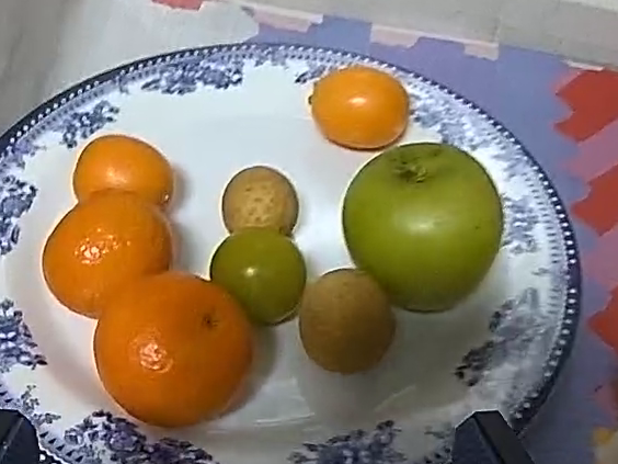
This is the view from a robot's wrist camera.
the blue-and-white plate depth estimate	16.7 cm.
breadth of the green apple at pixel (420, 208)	4.7 cm.
